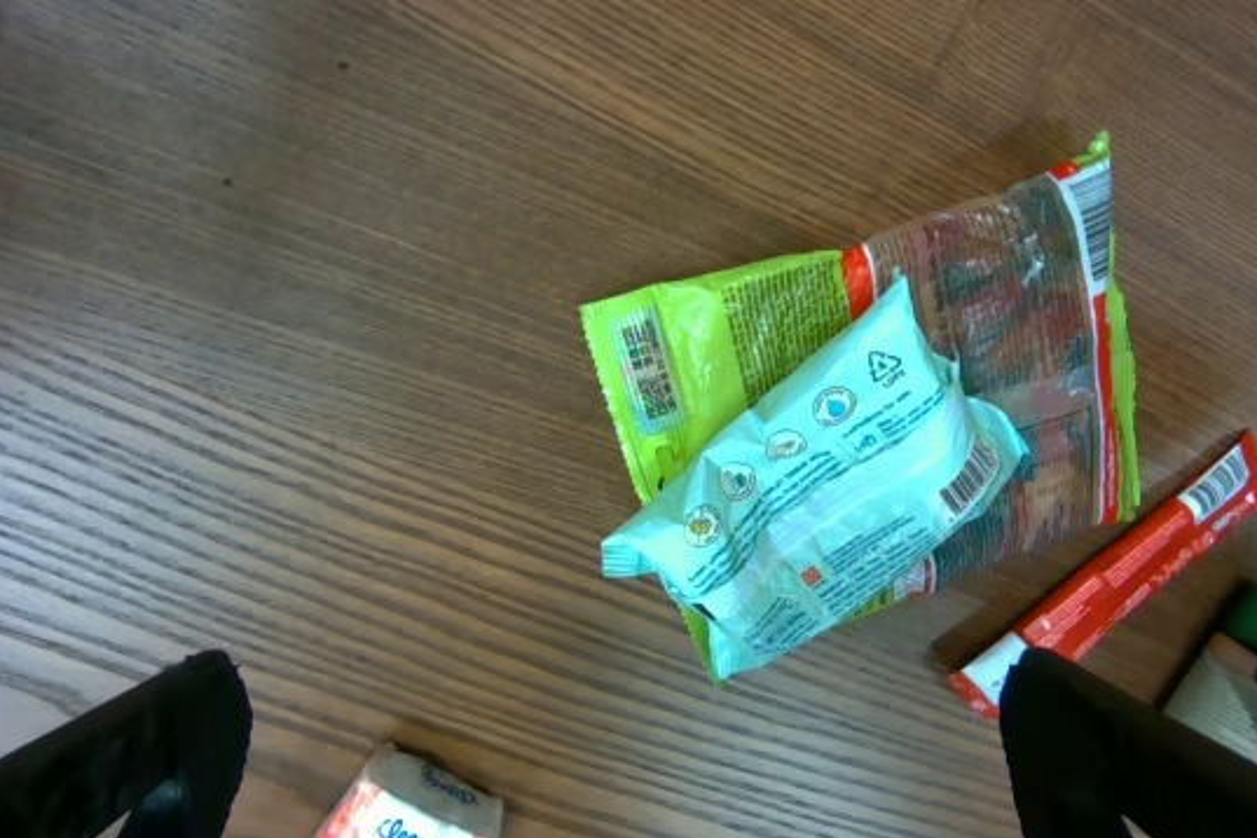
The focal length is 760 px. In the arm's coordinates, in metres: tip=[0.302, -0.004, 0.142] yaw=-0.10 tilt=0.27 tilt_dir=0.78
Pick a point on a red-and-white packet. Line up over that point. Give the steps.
Red-and-white packet: pixel (1232, 490)
Going straight down, the gripper lands at: (544, 408)
Offset right in the image ≈ 0.267 m
Offset up in the image ≈ -0.041 m
Image right, in the arm's axes = (cos(yaw), sin(yaw)) = (cos(-0.10), sin(-0.10)) = (0.995, -0.100)
Image up, in the arm's axes = (-sin(yaw), cos(yaw)) = (0.100, 0.995)
Move = offset right · image right + offset up · image up = 0.267 · (0.995, -0.100) + (-0.041) · (0.100, 0.995) = (0.262, -0.067) m
New position = tip + move = (0.302, -0.004) + (0.262, -0.067) = (0.564, -0.071) m
Distance to move = √(0.262² + (-0.067)²) = 0.270 m
Already lined up (within 0.02 m)? 0.270 ≥ 0.02, so no
